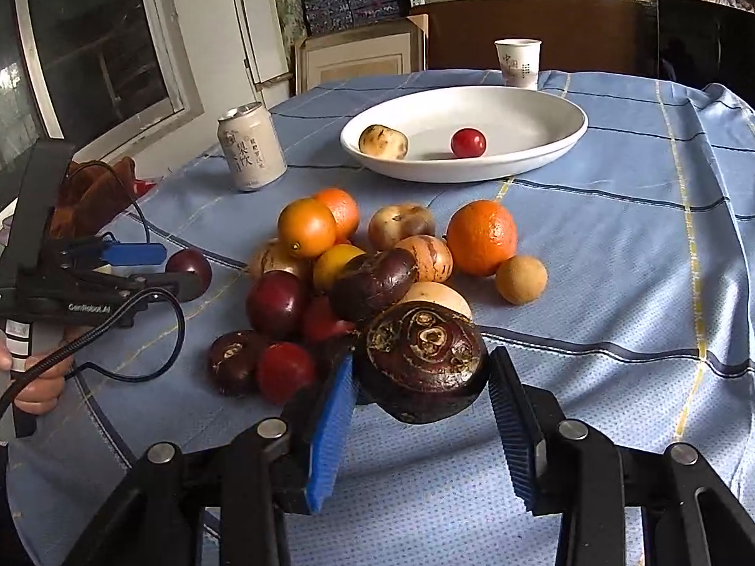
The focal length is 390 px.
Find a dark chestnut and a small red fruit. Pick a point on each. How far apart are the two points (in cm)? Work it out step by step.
Dark chestnut: pixel (420, 356), depth ~ 10.9 cm
Small red fruit: pixel (285, 370), depth ~ 16.2 cm
Offset across the image ~ 6.6 cm
Depth offset = 16.2 - 10.9 = 5.3 cm
Total distance = sqrt(offset across the image**2 + depth offset**2) = sqrt(6.6**2 + 5.3**2) = 8.5 cm
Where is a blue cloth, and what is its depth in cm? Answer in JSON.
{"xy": [701, 258], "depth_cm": 21.4}
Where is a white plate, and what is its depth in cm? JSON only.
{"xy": [531, 128], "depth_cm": 40.9}
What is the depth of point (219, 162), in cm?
50.0
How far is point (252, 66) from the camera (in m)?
1.411
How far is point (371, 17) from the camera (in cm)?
143.9
